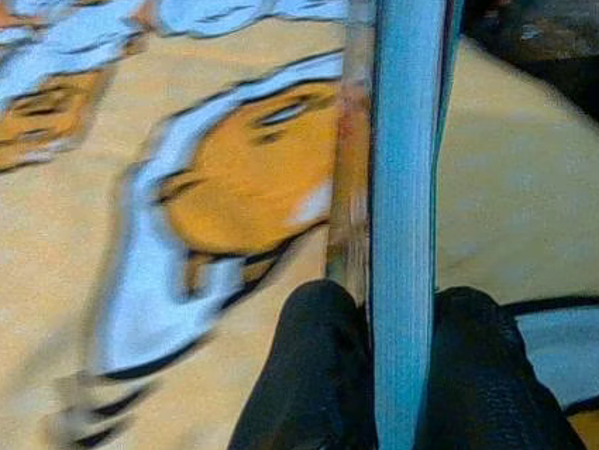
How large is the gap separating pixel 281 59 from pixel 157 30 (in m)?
0.151

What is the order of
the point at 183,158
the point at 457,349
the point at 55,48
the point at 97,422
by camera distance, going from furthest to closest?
the point at 55,48 → the point at 183,158 → the point at 97,422 → the point at 457,349

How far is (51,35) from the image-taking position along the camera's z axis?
56.8cm

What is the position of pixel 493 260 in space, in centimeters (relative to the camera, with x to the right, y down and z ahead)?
(9.1, 1.7, 25.8)

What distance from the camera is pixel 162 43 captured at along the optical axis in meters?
0.470

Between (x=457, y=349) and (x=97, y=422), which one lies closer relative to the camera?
(x=457, y=349)

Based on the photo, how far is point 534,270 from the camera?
253 mm

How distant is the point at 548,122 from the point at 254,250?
187mm

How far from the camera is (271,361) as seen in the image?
74 mm

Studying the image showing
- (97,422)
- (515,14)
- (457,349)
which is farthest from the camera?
(515,14)

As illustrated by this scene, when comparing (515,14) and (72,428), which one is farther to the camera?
(515,14)

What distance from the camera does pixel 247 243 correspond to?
0.939 feet

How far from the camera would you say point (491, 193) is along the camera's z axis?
285 mm

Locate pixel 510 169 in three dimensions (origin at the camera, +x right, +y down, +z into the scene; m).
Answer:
(0.113, -0.029, 0.296)

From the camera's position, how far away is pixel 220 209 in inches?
12.00

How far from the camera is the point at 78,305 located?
285 millimetres

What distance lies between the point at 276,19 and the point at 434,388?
427mm

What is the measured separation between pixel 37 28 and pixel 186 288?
45.4cm

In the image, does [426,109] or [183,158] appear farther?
[183,158]

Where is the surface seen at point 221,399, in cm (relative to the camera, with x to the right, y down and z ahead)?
(-3.2, 7.4, 23.9)

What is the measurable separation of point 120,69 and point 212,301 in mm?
264

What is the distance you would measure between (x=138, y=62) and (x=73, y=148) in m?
0.101

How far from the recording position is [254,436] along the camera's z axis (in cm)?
6.3
